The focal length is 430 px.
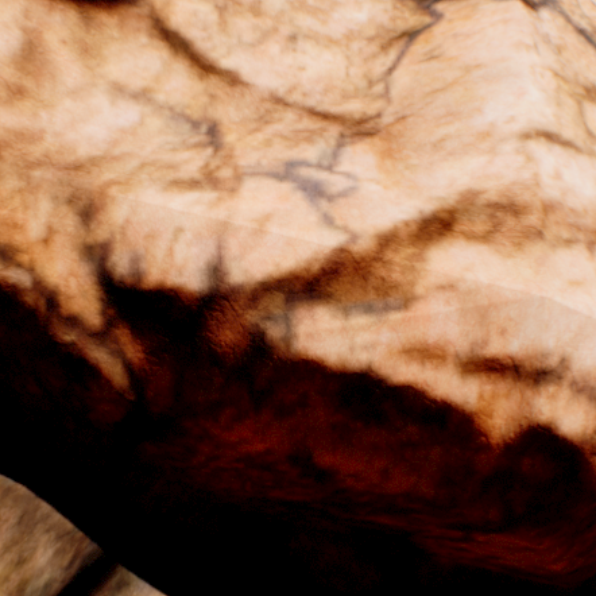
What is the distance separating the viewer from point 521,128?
356 centimetres

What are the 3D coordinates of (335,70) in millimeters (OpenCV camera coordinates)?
(314, -2078, 4332)

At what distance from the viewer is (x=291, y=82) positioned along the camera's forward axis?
13.4 feet

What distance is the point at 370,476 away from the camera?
2819 mm

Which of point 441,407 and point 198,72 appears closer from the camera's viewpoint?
point 441,407

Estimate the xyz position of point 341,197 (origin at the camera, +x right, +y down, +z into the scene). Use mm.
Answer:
(282, -668, 3100)

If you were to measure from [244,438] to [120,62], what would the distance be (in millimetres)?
3027

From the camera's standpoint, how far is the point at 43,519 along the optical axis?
11.1 feet

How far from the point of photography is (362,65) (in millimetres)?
4528

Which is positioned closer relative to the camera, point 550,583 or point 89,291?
point 89,291

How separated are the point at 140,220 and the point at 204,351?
0.95 metres

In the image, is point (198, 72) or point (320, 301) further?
point (198, 72)

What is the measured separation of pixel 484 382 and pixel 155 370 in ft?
6.88

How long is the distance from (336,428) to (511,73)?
130 inches

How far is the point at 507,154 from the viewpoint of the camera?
3428 mm

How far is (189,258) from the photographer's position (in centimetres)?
279

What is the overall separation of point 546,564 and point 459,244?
2.47m

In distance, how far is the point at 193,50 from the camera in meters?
3.77

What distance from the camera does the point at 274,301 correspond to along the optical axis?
9.02ft

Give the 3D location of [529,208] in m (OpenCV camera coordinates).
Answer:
(1.49, -0.56, 3.08)

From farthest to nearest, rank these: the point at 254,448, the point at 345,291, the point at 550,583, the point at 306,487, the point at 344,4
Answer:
the point at 344,4
the point at 550,583
the point at 306,487
the point at 254,448
the point at 345,291

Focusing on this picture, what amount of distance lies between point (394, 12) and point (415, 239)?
3.31 meters

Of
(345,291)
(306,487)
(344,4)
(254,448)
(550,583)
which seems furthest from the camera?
(344,4)
